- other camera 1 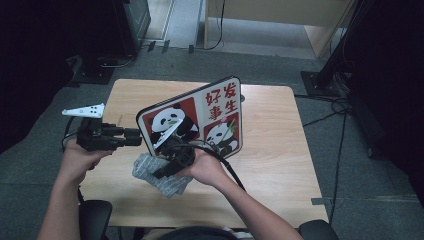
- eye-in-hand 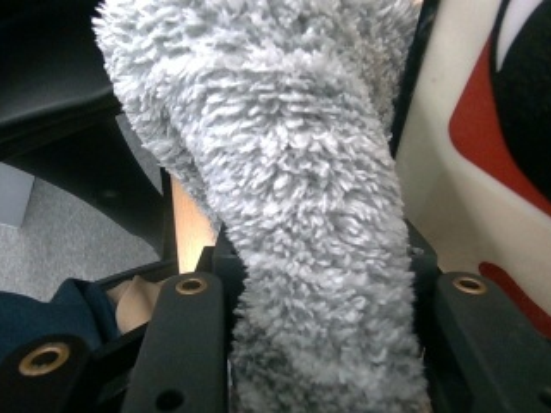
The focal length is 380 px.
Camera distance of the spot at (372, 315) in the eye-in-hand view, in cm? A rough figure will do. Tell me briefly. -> 7 centimeters, roughly.
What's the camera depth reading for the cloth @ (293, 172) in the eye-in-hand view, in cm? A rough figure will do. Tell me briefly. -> About 7 centimeters from the camera.
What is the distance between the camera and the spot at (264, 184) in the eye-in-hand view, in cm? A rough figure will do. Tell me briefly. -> Maybe 7 centimeters.
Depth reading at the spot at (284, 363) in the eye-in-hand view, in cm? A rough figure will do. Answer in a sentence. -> Its depth is about 7 centimeters.
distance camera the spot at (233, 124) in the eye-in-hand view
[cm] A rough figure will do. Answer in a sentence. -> I'd say 7 centimeters.
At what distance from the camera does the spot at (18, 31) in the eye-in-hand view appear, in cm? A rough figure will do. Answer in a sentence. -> I'd say 22 centimeters.
